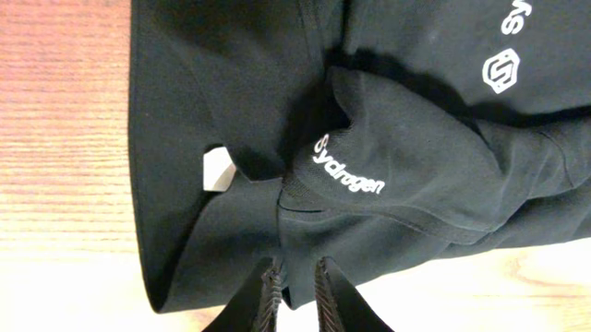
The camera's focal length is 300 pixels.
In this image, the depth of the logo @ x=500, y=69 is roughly 170 millimeters.
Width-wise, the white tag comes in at 18 millimeters.
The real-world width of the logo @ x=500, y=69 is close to 23 millimeters.
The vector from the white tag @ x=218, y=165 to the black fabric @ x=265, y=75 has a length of 58 millimeters.
